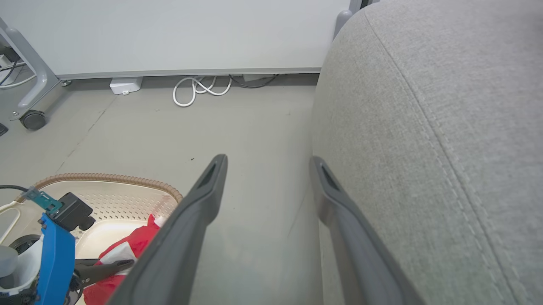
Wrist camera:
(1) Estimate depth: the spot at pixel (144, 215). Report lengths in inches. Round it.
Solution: 16 in
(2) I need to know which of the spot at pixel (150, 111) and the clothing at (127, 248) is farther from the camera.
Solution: the spot at pixel (150, 111)
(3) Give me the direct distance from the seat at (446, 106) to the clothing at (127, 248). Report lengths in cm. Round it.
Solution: 39 cm
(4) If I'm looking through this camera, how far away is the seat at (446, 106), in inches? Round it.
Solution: 5 in
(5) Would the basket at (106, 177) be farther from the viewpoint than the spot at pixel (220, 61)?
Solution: no
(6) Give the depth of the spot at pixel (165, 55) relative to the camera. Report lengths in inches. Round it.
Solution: 24 in
